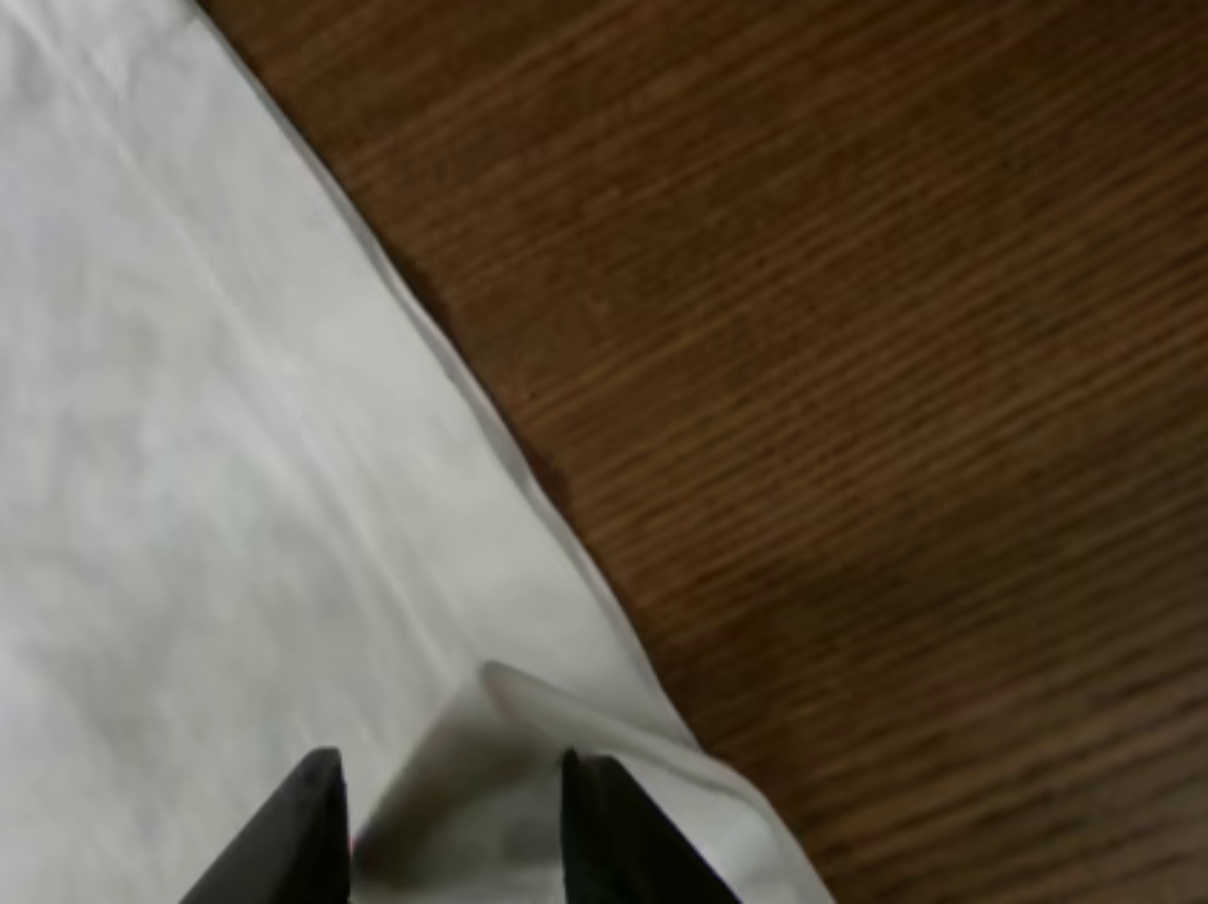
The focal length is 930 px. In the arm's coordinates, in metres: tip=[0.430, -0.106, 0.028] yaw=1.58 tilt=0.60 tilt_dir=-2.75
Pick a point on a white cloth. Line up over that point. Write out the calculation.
White cloth: pixel (67, 526)
Going straight down, the gripper lands at: (539, 735)
Error right in the picture ≈ -0.081 m
Error up in the picture ≈ 0.029 m
Picture right, in the arm's axes = (cos(yaw), sin(yaw)) = (cos(1.58), sin(1.58)) = (-0.009, 1.000)
Picture up, in the arm's axes = (-sin(yaw), cos(yaw)) = (-1.000, -0.009)
Move = error right × picture right + error up × picture up = -0.081 × (-0.009, 1.000) + 0.029 × (-1.000, -0.009) = (-0.028, -0.081) m
Target = tip + move = (0.430, -0.106) + (-0.028, -0.081) = (0.402, -0.187) m
Length of the move = √((-0.028)² + (-0.081)²) = 0.086 m
Already lined up (within 0.02 m)? 0.086 ≥ 0.02, so no
